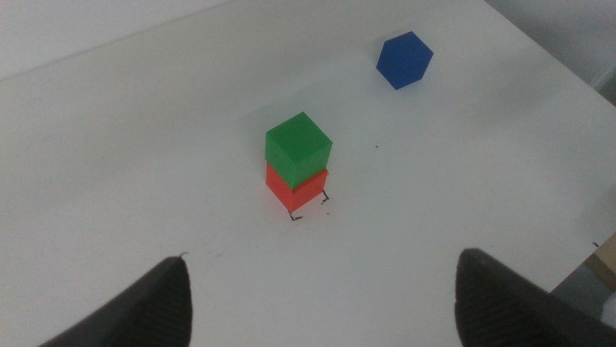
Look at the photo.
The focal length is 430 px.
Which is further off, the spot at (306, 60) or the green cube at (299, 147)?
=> the spot at (306, 60)
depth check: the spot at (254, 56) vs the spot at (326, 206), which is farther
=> the spot at (254, 56)
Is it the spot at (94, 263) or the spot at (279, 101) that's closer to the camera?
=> the spot at (94, 263)
